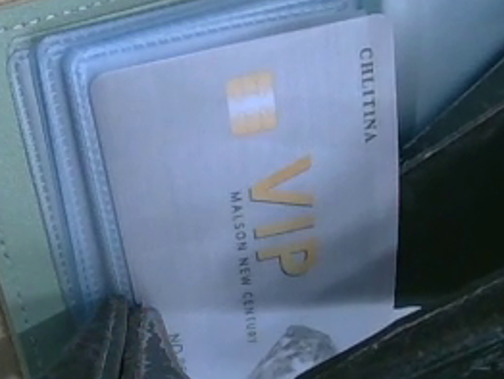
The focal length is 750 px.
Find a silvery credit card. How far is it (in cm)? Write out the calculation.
Position in the image: (252, 152)
Edge pixels: (125, 252), (398, 191)
Span in pixels = sqrt((398 - 125)^2 + (252 - 191)^2) = 280 px
Physical span ≈ 5.4 cm
Depth = focal length * physical span / span in pixels = 750 * 5.4 / 280 = 14.5 cm
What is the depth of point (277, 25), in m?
0.130
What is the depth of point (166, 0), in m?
0.130
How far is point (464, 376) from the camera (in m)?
0.119
